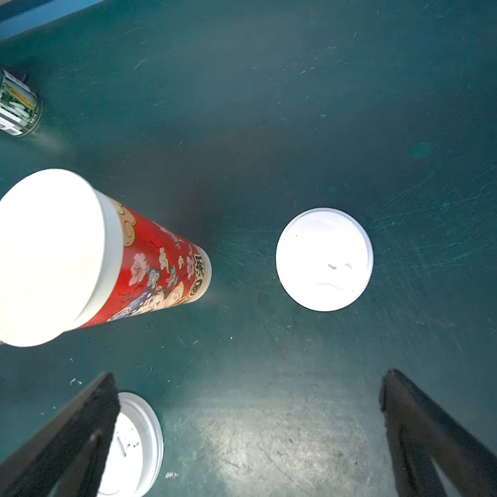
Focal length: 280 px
Let's figure out how wide the white lid at [324, 249] is. Round it.

9 centimeters

What's the camera depth reading for the white lid at [324, 249]? Round it.

26 centimeters

What's the length of the vector from the cup at [75, 263] to the white lid at [324, 249]? Round it.

20 centimeters

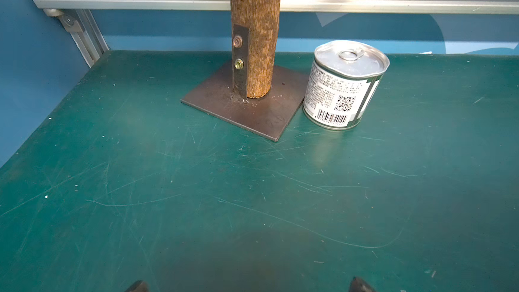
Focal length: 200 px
Let's figure out how wide the small tin can is. Round it.

7 centimeters

What's the camera depth reading for the small tin can? Round it.

19 centimeters

